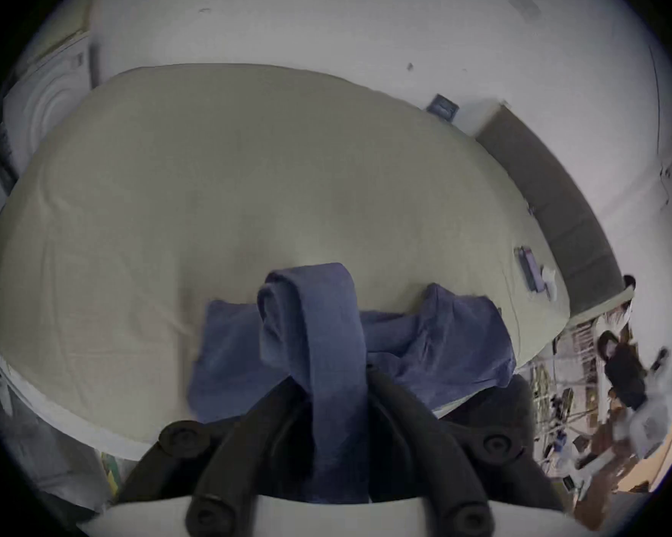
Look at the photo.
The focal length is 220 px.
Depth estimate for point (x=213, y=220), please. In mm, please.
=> Close to 249mm.
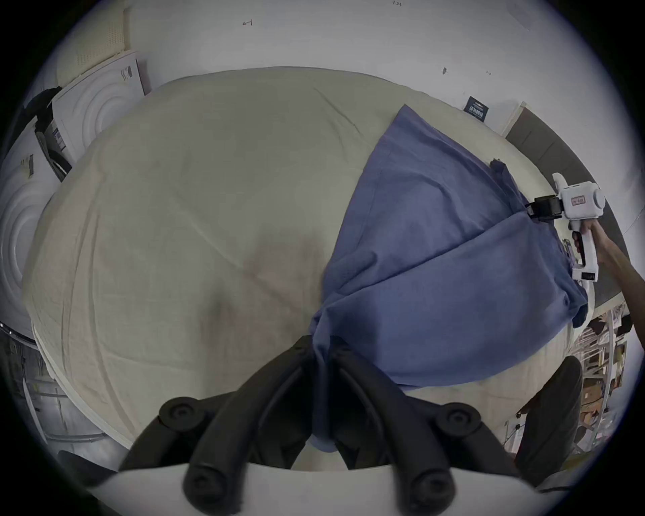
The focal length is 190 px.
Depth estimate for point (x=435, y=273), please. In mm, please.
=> Close to 159mm.
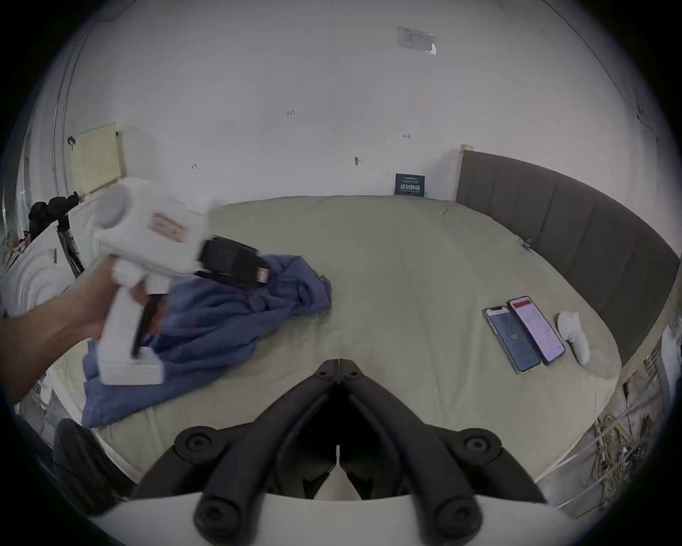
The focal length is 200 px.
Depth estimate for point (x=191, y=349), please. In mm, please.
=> Close to 213mm.
